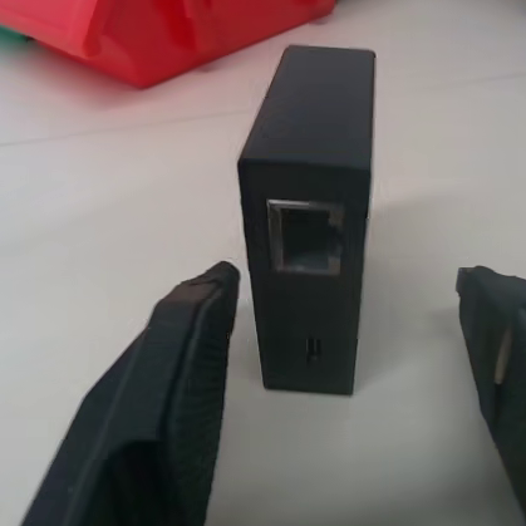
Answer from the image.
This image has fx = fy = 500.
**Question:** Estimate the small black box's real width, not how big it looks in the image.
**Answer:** Around 2.0cm across.

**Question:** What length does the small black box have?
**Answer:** Roughly 7.5cm at its longest.

